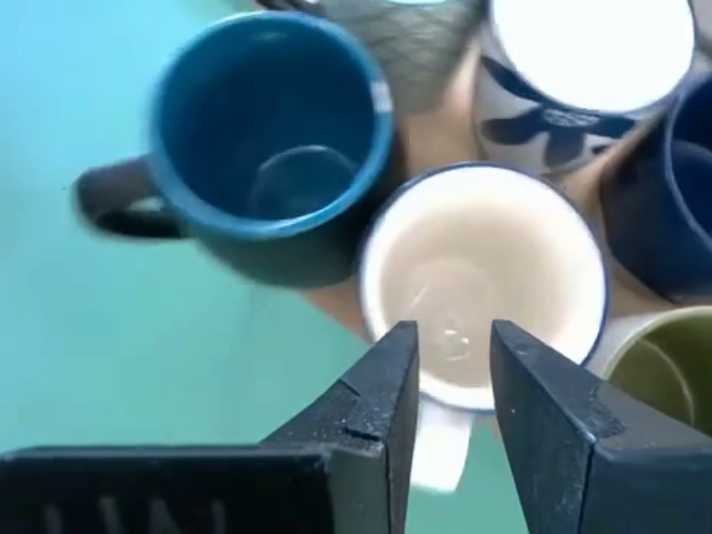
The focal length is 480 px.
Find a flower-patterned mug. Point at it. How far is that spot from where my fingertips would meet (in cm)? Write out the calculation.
Where the fingertips would meet: pixel (468, 350), depth: about 10.9 cm
Flower-patterned mug: pixel (574, 80), depth: about 18.3 cm
Ahead = object depth - fingertip depth = 18.3 - 10.9 = 7.4 cm
Right of the fingertips: about 4.8 cm
Down from the fingertips: about -9.0 cm
Total distance = sqrt(ahead^2 + right^2 + down^2) = sqrt(7.4^2 + 4.8^2 + (-9.0)^2) = 12.6 cm
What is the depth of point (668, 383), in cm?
26.8
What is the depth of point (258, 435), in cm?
39.3
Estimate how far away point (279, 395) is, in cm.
40.0
